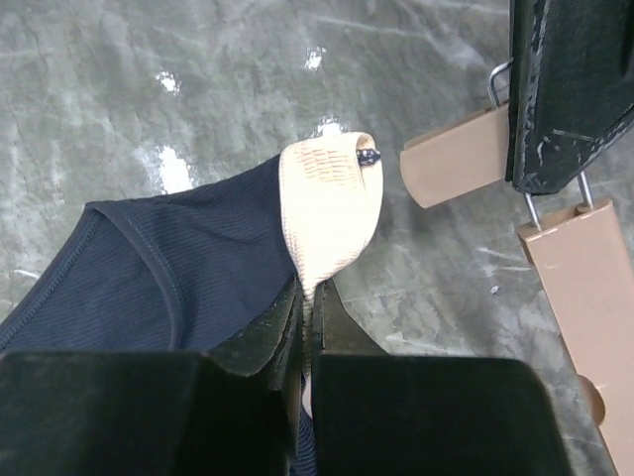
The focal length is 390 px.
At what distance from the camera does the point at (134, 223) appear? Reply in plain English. The estimated depth of the point at (134, 223) from the camera is 16.5 cm.
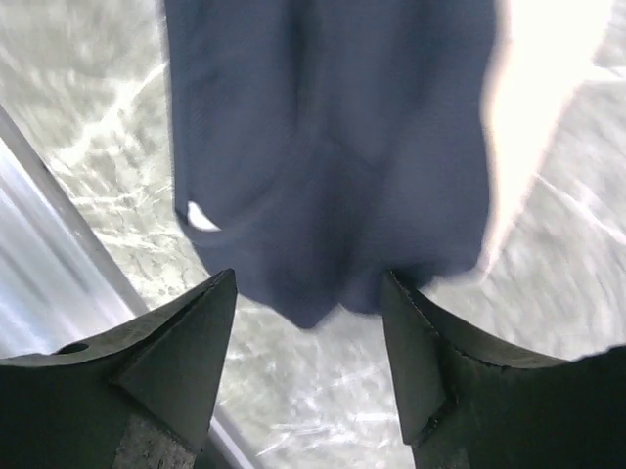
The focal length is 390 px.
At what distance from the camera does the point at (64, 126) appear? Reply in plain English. The estimated depth of the point at (64, 126) from the camera is 18.4 cm.
